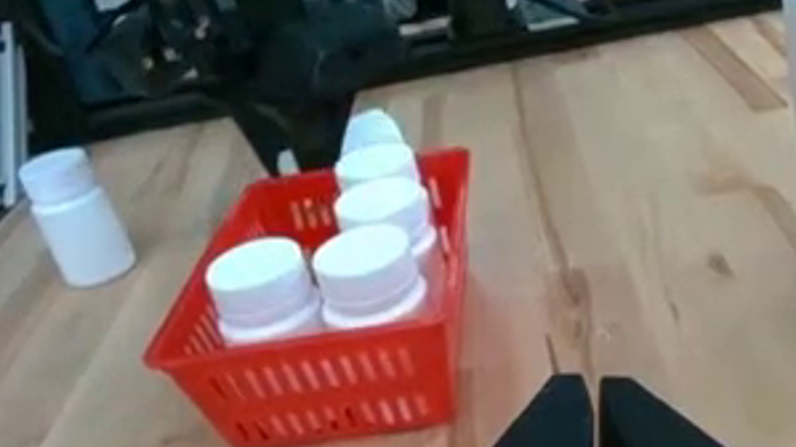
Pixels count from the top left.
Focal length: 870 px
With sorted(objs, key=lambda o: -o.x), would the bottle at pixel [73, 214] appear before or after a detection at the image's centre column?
After
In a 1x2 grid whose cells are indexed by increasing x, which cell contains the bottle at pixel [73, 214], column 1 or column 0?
Column 0
